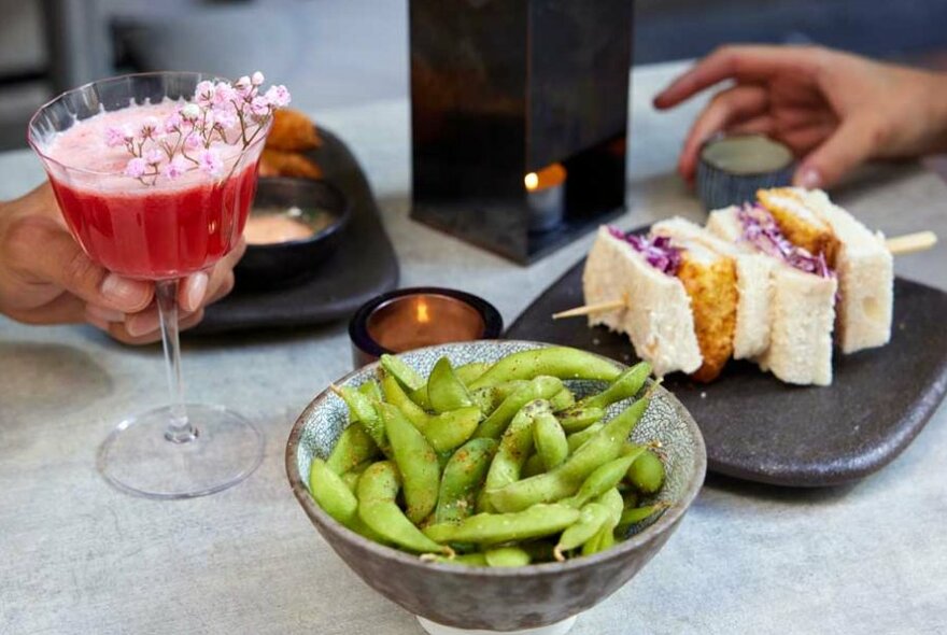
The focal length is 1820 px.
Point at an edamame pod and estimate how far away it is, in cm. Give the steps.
Location: (573, 466)
Endpoints: (497, 509), (648, 401)
Apparent size = sqrt((648 - 497)**2 + (509 - 401)**2) = 186 px
True size ~ 6.4 cm
Distance from the camera = focal length * true size / apparent size = 1820 * 6.4 / 186 = 62.6 cm
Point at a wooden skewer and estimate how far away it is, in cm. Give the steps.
Location: (891, 244)
Endpoints: (552, 315), (936, 238)
Apparent size = sqrt((936 - 552)**2 + (315 - 238)**2) = 392 px
True size ~ 17.4 cm
Distance from the camera = focal length * true size / apparent size = 1820 * 17.4 / 392 = 80.8 cm
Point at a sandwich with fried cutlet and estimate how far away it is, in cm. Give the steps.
Location: (789, 296)
Endpoints: (750, 206), (825, 384)
Apparent size = sqrt((825 - 750)**2 + (384 - 206)**2) = 193 px
True size ~ 8.2 cm
Distance from the camera = focal length * true size / apparent size = 1820 * 8.2 / 193 = 77.3 cm
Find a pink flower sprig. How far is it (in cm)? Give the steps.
Location: (199, 129)
Endpoints: (126, 164), (287, 90)
Apparent size = sqrt((287 - 126)**2 + (164 - 90)**2) = 177 px
True size ~ 6.6 cm
Distance from the camera = focal length * true size / apparent size = 1820 * 6.6 / 177 = 67.9 cm
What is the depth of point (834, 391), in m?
0.773
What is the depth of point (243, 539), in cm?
71.0
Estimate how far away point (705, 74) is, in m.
1.015
